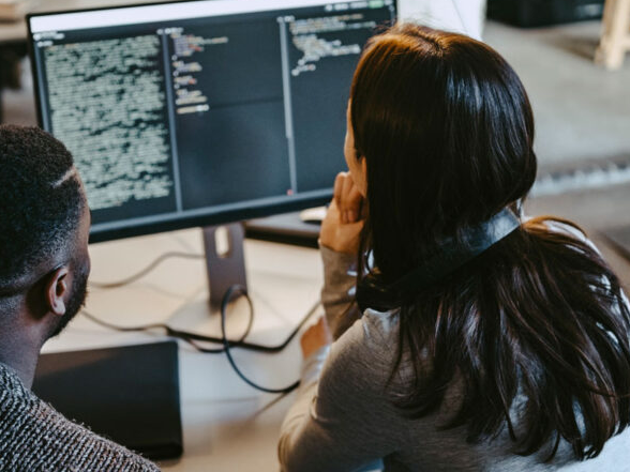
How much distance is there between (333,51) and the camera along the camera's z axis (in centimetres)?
144

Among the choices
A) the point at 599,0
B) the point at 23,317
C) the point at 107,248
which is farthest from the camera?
the point at 599,0

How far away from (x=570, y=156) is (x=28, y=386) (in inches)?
140

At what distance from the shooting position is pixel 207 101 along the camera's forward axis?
1392mm

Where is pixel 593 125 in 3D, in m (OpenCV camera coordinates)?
(1.25, -0.50, 4.43)

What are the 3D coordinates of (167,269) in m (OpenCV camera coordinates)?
(-0.26, 0.06, 1.67)

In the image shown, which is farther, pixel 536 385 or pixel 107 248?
pixel 107 248

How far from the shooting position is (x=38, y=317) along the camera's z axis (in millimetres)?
827

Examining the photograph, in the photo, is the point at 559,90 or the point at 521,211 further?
the point at 559,90

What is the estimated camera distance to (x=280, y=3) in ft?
4.58

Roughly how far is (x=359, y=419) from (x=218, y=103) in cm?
58

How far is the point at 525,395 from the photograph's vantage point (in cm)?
96

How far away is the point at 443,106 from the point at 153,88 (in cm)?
57

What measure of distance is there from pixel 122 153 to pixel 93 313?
307 millimetres

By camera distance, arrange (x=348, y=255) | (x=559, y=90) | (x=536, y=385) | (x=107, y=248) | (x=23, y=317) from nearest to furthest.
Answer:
1. (x=23, y=317)
2. (x=536, y=385)
3. (x=348, y=255)
4. (x=107, y=248)
5. (x=559, y=90)

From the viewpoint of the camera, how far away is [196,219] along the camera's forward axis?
1429mm

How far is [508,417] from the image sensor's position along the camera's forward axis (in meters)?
0.94

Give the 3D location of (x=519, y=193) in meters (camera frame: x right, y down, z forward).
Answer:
(0.21, -0.04, 0.99)

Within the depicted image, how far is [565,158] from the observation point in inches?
161

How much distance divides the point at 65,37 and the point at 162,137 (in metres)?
0.20

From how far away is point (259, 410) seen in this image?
1302mm

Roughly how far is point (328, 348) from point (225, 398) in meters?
0.17

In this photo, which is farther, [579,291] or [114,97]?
[114,97]
